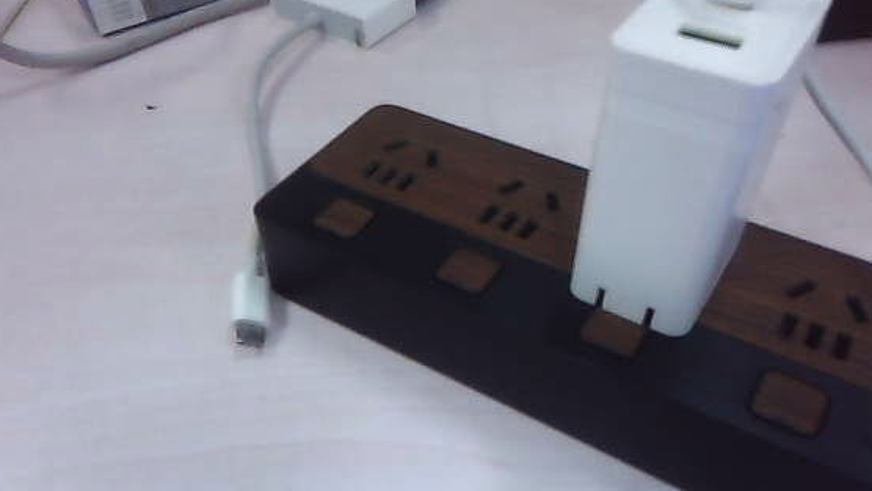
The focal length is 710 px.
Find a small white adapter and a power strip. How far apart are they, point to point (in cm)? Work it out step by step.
Small white adapter: at (706, 72), depth ≈ 12.9 cm
Power strip: at (424, 231), depth ≈ 20.3 cm
Offset in the image plane ≈ 5.5 cm
Depth offset = 20.3 − 12.9 = 7.4 cm
Straight-line distance = √(offset in the image plane² + depth offset²) = √(5.5² + 7.4²) = 9.2 cm
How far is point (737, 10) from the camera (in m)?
0.139
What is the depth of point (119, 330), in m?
0.224
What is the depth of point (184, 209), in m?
0.262
